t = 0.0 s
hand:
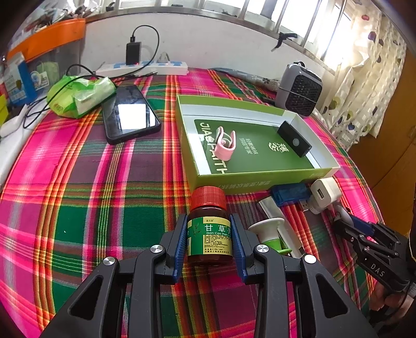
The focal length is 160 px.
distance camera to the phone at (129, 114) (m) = 0.195
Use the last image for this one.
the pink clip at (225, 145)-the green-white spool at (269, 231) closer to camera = green-white spool
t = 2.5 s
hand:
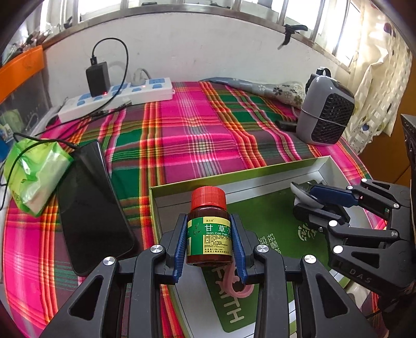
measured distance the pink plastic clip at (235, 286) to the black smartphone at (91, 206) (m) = 0.148
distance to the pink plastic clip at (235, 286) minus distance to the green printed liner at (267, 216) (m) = -0.056
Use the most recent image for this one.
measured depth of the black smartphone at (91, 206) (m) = 0.126
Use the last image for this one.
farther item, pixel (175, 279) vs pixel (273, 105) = pixel (273, 105)
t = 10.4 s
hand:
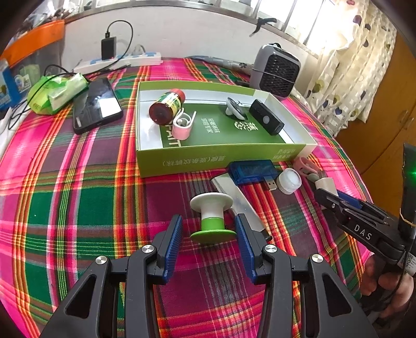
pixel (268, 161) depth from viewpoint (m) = 0.172
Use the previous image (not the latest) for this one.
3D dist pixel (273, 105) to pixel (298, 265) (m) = 0.357
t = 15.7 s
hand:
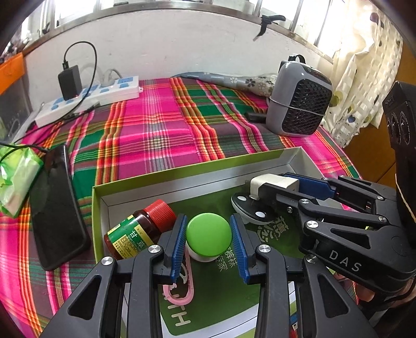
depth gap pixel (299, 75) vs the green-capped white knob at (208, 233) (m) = 0.054
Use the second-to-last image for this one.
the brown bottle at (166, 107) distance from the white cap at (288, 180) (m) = 0.158
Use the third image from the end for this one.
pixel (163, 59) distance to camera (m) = 0.305
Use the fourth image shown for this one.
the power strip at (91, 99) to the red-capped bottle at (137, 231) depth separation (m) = 0.119
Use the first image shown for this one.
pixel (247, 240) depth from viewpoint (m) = 0.084
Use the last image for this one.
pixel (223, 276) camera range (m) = 0.114
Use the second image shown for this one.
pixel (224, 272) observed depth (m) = 0.115
